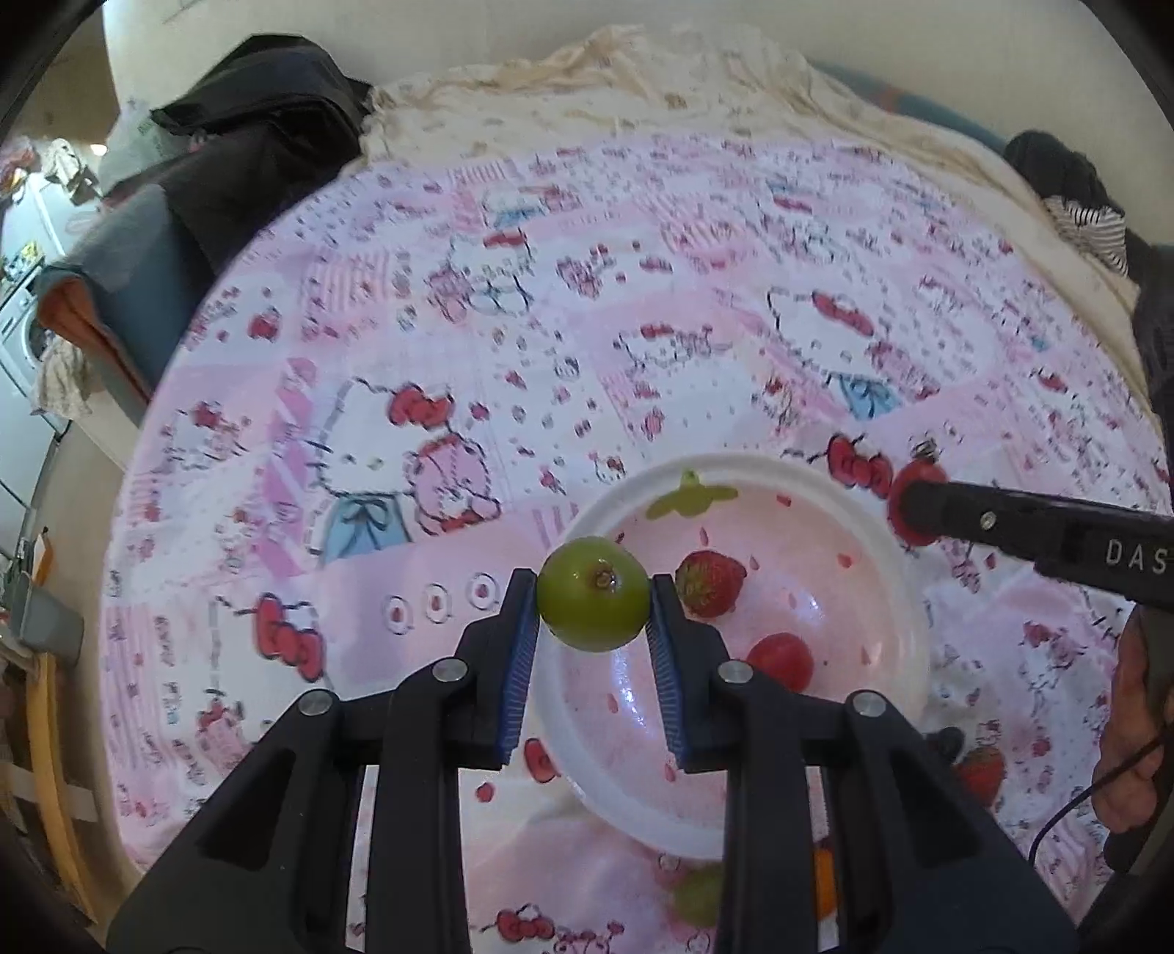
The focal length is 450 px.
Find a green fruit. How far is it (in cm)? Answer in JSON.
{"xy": [593, 588], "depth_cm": 10.4}
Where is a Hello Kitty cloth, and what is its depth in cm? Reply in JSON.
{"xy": [434, 362], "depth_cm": 28.1}
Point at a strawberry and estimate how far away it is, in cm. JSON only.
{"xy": [711, 577], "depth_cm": 19.2}
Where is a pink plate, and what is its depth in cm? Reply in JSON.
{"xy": [821, 561], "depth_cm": 21.6}
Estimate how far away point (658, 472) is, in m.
0.23
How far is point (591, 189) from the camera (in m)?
0.44
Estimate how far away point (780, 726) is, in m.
0.06
